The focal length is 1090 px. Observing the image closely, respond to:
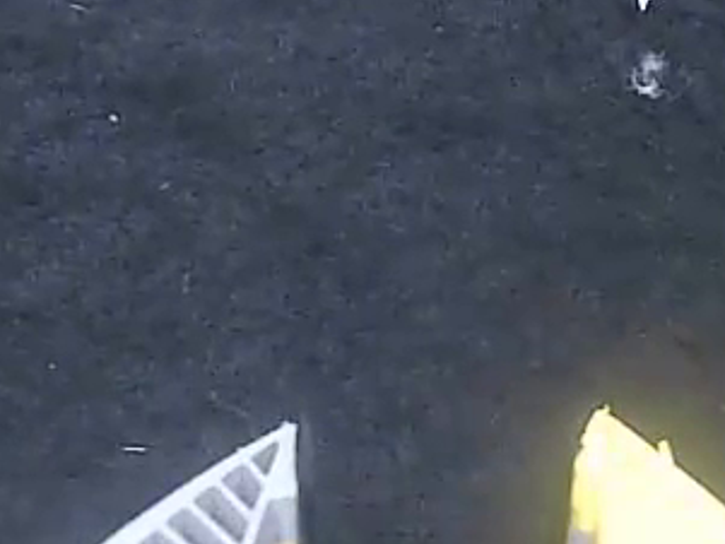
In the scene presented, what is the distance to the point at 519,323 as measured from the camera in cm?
18.3

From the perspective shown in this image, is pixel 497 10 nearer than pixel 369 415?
No

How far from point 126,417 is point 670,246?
100 millimetres

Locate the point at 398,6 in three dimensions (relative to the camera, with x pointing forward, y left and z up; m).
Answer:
(0.191, -0.006, 0.046)

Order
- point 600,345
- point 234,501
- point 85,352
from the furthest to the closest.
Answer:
point 600,345, point 85,352, point 234,501

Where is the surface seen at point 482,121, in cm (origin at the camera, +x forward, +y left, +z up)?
(19.1, -2.1, 2.6)

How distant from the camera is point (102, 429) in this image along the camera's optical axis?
6.29 inches

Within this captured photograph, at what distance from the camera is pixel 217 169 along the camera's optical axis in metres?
0.175

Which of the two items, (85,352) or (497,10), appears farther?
(497,10)

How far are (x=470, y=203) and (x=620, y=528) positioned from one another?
8.4cm

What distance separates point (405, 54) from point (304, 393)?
62 millimetres

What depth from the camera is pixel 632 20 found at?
20.6 centimetres

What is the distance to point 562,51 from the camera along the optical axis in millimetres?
199

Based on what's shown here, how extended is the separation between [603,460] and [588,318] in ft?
0.210

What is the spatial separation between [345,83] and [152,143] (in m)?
0.034

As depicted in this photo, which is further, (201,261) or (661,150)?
(661,150)

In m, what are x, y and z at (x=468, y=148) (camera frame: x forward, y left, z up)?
(0.189, -0.018, 0.021)

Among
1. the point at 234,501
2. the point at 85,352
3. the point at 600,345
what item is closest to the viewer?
the point at 234,501

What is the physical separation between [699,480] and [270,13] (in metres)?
0.107

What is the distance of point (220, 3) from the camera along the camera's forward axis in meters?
0.182

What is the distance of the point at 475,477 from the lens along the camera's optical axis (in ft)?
0.571

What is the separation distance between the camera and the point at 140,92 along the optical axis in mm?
174

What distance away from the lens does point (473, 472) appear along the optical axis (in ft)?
0.571
